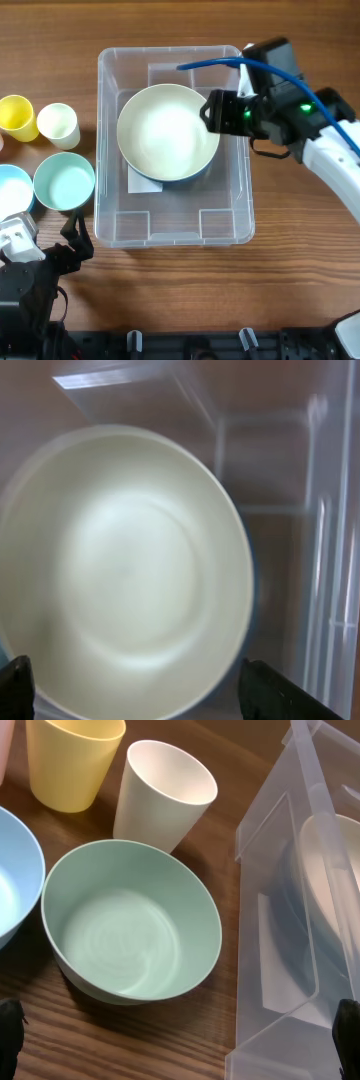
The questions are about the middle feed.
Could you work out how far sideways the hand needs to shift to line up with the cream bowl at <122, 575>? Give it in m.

left: 0.020 metres

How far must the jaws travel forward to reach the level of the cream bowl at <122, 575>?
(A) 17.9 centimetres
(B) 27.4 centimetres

(A) 17.9 centimetres

